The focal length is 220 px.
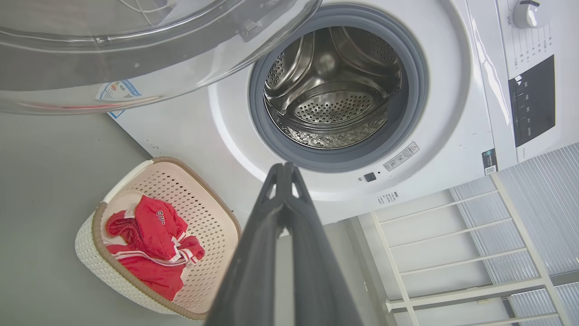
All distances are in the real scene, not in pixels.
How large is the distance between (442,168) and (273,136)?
0.378m

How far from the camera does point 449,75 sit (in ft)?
1.271

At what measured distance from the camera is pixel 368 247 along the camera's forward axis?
1.942 m

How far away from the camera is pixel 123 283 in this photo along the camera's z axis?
1.178 ft

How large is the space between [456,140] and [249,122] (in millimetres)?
434

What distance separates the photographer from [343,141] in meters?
0.564

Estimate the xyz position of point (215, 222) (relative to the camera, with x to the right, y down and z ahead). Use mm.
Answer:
(-190, 171, 585)

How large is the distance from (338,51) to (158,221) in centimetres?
71.4

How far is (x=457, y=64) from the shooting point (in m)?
0.374

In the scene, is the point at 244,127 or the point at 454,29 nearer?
the point at 454,29

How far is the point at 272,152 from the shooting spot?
53.9 cm

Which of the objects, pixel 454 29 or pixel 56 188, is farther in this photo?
pixel 56 188

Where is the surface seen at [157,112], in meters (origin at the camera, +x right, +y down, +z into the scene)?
(-0.294, -0.102, 0.499)

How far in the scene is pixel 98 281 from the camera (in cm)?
41.3

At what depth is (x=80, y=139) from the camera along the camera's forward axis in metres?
0.478

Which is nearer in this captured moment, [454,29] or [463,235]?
[454,29]

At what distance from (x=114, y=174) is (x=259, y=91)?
38.7 cm

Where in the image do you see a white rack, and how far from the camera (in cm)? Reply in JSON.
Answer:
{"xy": [452, 253], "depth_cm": 157.1}
